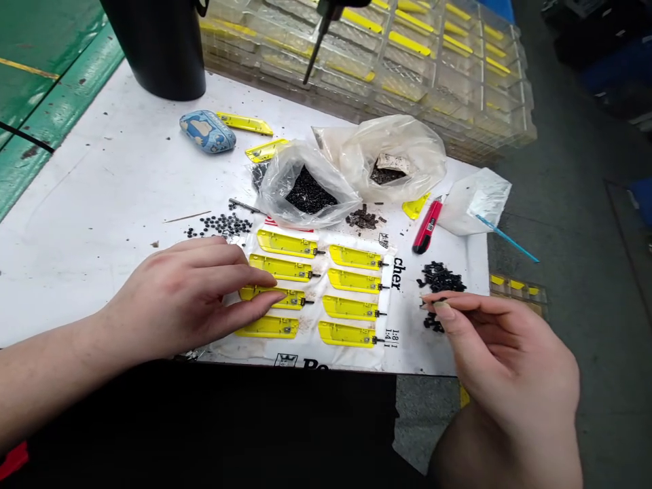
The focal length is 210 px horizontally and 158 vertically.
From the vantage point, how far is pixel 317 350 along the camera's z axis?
0.791 ft

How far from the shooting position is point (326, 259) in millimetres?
274

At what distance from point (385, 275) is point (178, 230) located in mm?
269

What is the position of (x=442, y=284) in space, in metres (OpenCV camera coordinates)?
(0.164, 0.076, 0.341)

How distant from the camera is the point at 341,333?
10.02 inches

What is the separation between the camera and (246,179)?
0.259 m

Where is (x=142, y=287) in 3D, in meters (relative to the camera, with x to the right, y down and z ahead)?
(-0.117, 0.037, 0.119)

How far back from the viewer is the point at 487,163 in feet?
1.531

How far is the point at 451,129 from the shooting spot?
406 mm

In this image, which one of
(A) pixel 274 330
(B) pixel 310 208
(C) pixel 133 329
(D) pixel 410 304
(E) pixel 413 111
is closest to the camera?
(C) pixel 133 329

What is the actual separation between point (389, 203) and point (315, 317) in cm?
24.2

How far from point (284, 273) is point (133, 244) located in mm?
165

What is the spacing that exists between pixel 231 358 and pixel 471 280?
372mm

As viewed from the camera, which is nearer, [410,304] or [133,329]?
[133,329]

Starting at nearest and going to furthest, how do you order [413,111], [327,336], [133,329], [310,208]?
1. [133,329]
2. [327,336]
3. [310,208]
4. [413,111]

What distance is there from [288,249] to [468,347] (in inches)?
8.21

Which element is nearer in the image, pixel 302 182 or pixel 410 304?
pixel 302 182

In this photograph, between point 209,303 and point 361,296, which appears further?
point 361,296

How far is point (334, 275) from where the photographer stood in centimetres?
27.2

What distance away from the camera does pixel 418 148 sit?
350 mm

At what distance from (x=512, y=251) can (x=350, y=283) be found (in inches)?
85.14

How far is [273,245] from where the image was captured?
24.9 cm

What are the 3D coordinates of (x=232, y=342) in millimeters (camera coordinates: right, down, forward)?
(-96, 134, 205)
